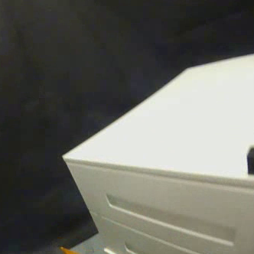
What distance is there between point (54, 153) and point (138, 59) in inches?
25.87

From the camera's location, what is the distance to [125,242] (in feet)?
1.49

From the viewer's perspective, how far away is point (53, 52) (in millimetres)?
1066

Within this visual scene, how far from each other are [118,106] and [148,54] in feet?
1.15

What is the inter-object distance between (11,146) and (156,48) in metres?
0.83

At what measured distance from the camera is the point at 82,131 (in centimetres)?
118.0

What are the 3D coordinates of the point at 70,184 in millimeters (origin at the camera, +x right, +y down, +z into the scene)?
(-264, 319, 1166)

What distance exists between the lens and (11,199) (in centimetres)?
97.3

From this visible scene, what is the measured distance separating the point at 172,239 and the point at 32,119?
0.85 meters

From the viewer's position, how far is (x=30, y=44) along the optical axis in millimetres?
995

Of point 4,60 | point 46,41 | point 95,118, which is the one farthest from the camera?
point 95,118

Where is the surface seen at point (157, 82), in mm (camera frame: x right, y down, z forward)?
(164, -242, 1223)

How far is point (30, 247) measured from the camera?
3.536 feet

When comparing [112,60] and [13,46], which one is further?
[112,60]

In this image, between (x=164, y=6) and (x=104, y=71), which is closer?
(x=164, y=6)

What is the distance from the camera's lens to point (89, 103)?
119.2 cm

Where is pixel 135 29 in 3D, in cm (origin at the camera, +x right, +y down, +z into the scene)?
(9.0, -50.2, 110.6)

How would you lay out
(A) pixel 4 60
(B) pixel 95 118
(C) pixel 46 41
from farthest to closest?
(B) pixel 95 118 → (C) pixel 46 41 → (A) pixel 4 60

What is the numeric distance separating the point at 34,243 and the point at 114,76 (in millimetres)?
1058

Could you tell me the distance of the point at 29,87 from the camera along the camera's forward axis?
99.5cm

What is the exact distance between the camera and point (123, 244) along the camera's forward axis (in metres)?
0.47

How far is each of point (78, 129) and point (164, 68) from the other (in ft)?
1.75
